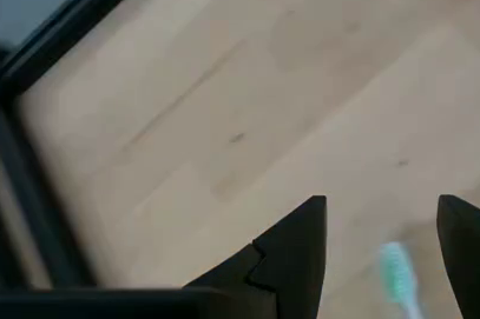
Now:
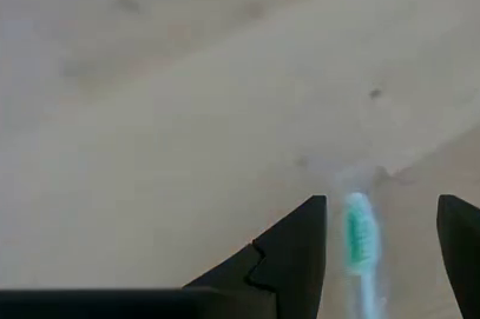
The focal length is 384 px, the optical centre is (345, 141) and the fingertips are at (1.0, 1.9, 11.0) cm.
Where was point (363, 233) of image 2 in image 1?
[399, 272]
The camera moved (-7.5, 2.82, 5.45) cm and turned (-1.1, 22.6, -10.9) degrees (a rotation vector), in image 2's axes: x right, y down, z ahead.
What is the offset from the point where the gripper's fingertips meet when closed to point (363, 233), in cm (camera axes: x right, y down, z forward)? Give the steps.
Match in image 1: (399, 272)
Lens distortion: small
With the camera's turn undone = (399, 272) rotated by (1.1, -22.6, 10.9) degrees = (220, 262)
Shift in x = 220 - 363 = -143 px
Pixels from centre = 220 - 345 = -125 px
Depth = (focal length · move right - pixels from centre · move ahead) / shift = (384 · (-7.5) - (-125) · 5.45) / (-143) = (-2880 - (-681.25)) / (-143) = -2198.75 / (-143) = 15.4 cm
Right of the camera = (x - centre x) · depth / focal length = (363 - 345) · 15.4 / 384 = 0.7 cm
Down from the camera = (y - centre y) · depth / focal length = (233 - 141) · 15.4 / 384 = 3.7 cm
From the fingertips = (right, down, depth) - fingertips = (0.7, 3.7, 15.4) - (1.0, 1.9, 11.0) = (-0.3, 1.8, 4.4) cm
Would the fingertips close on that exact spot? no
